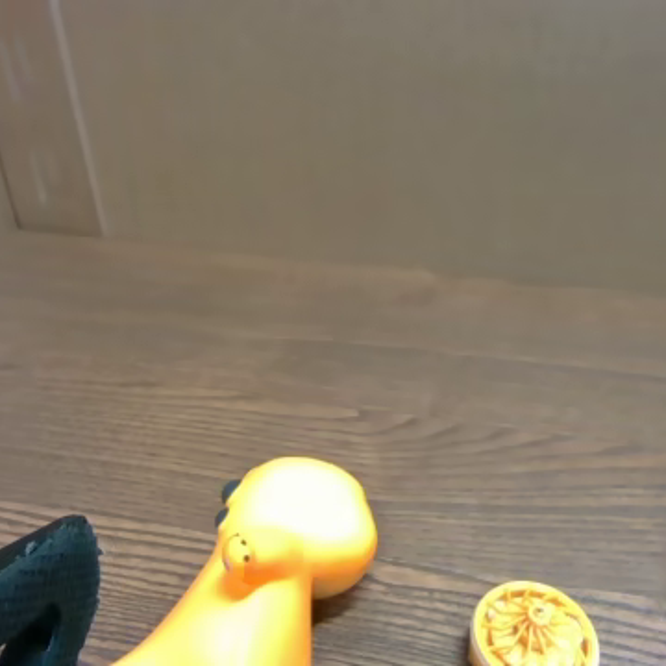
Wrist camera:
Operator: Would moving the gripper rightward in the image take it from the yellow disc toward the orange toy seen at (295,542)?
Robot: no
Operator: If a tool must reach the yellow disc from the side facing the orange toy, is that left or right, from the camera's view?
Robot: left
